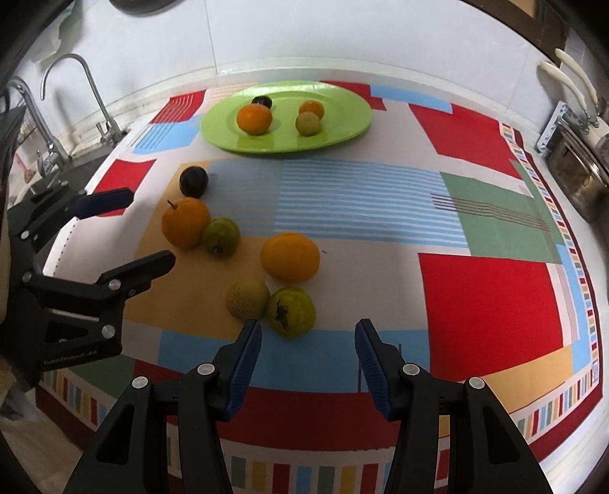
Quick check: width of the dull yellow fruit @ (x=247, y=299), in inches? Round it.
About 1 inch
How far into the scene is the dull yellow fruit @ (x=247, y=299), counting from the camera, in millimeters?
About 129 millimeters
